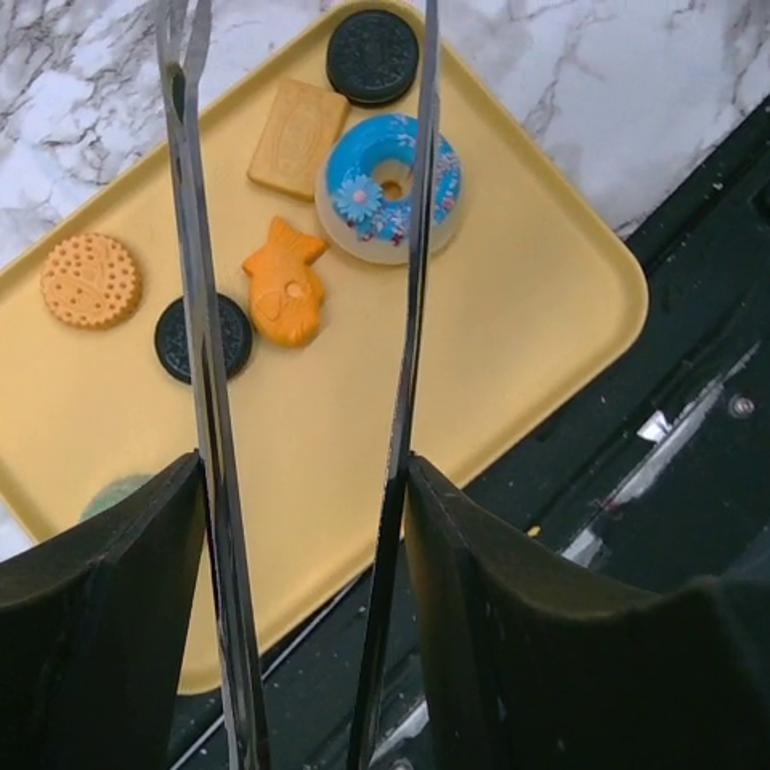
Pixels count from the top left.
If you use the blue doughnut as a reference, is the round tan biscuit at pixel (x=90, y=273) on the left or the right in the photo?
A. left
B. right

A.

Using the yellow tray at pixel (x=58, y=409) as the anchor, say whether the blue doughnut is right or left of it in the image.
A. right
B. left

A.

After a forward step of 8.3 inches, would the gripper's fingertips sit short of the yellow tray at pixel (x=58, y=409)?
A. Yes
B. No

B.

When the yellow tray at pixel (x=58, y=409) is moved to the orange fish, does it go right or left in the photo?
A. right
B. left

A.

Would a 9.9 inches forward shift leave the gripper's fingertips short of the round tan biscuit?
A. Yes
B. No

B.

